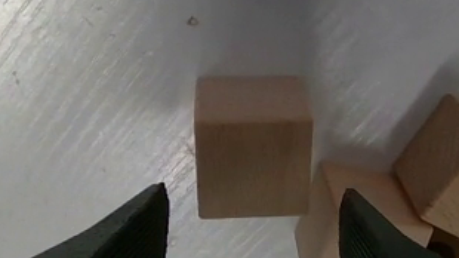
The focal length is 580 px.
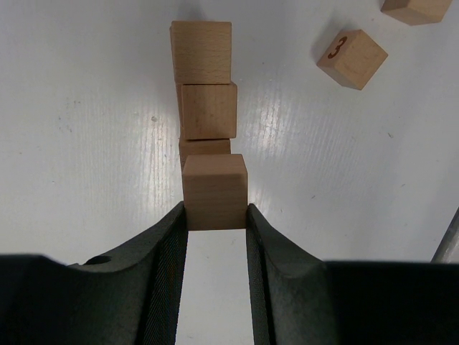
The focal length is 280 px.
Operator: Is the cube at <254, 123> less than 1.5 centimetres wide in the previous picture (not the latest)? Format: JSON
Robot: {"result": false}
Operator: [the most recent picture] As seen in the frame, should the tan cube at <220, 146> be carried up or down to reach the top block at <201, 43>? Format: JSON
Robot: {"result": "up"}
